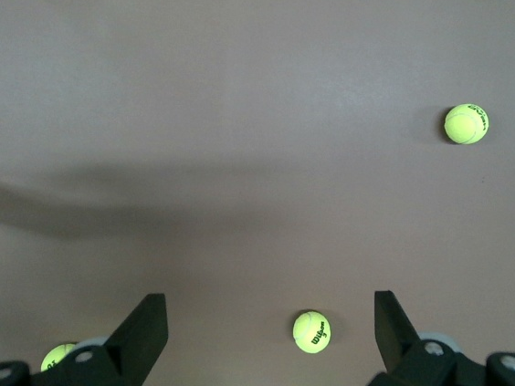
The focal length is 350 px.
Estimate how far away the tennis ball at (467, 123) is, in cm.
56.5
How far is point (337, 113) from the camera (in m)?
0.610
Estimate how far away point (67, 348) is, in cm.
64.6
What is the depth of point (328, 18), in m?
0.587
